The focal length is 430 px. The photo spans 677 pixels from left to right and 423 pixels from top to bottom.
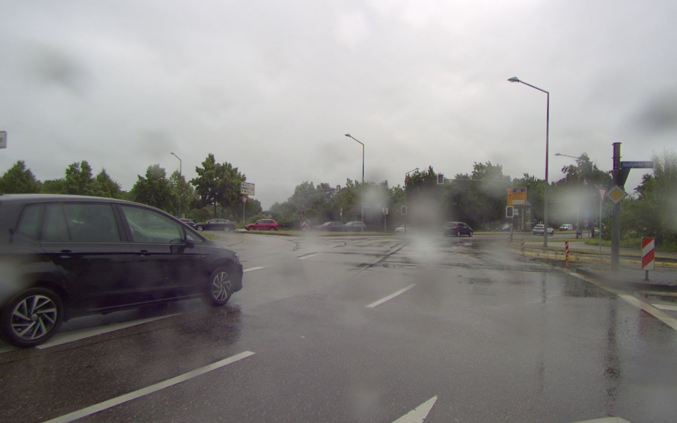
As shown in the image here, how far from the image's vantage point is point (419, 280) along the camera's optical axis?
1003cm

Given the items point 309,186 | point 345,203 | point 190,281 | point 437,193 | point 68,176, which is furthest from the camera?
point 437,193

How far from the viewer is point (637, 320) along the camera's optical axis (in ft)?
34.8

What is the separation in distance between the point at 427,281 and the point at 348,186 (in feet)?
197

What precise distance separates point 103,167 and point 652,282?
76077mm

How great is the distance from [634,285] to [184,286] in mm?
10629

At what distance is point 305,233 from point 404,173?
43.1m

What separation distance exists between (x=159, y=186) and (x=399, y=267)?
57.3m

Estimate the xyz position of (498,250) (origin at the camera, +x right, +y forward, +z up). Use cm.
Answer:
(951, 2640, -225)

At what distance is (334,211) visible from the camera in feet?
236

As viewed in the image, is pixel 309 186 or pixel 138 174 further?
pixel 138 174

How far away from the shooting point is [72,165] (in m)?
60.6

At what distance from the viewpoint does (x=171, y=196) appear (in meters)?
62.3

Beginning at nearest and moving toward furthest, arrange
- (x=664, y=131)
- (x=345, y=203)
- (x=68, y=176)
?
1. (x=664, y=131)
2. (x=68, y=176)
3. (x=345, y=203)

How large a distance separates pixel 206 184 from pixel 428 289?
5534 centimetres

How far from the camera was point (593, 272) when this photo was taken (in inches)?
460

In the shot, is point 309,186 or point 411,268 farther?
point 309,186

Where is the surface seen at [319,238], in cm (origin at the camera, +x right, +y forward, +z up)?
(-165, 3587, -214)

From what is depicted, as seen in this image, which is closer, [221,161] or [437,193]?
[221,161]

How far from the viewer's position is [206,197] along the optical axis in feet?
203

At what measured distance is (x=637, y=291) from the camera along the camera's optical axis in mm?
10687

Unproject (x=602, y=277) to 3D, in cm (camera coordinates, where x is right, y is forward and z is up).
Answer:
(666, 1136, -162)

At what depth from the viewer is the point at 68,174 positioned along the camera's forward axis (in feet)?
192
